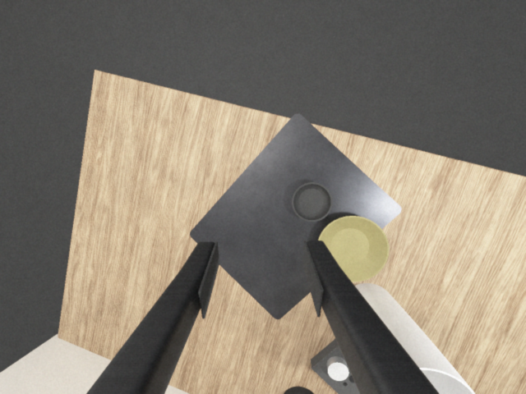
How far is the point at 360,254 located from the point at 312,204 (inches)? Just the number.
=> 5.7
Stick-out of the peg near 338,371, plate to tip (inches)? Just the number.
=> 0.6
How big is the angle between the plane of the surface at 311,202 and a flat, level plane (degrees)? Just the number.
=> 0
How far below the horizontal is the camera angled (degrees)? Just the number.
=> 79
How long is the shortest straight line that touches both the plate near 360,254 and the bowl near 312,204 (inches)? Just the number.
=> 0.6
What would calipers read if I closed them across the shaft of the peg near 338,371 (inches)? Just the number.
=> 1.7
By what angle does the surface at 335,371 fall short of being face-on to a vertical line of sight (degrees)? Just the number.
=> 0
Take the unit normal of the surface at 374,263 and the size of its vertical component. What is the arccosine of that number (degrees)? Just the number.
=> 40
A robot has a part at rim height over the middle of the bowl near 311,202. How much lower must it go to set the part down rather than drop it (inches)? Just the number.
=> 0.7
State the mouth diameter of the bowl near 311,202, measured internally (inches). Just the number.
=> 3.0
